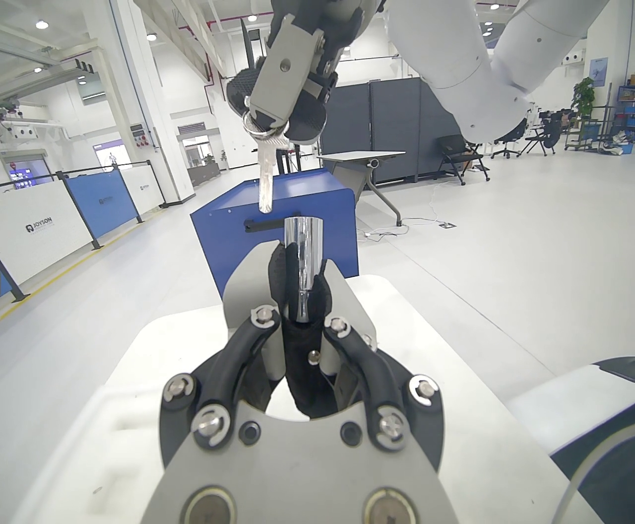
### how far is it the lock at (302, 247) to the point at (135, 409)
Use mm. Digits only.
378

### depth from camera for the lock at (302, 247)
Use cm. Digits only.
11.8

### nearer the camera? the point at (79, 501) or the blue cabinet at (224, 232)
point at (79, 501)

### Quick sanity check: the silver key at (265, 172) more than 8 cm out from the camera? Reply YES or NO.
YES.

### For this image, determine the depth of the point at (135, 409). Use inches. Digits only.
12.6

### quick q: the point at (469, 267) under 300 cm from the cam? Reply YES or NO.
YES.

